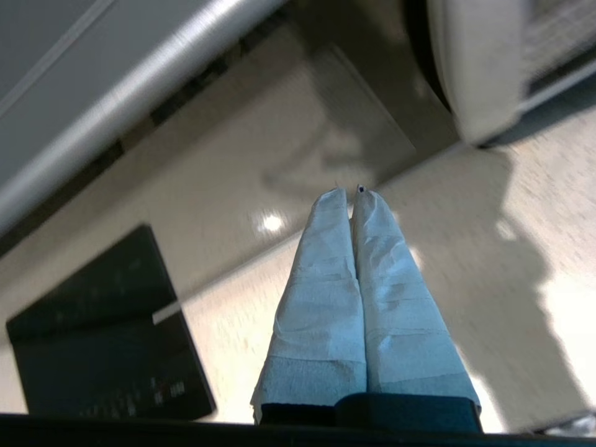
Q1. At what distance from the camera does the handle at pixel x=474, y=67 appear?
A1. 18.6 centimetres

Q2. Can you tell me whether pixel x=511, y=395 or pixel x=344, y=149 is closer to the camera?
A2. pixel x=511, y=395

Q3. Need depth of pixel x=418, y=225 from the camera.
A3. 35.8 centimetres

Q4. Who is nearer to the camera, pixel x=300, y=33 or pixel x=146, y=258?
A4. pixel x=300, y=33

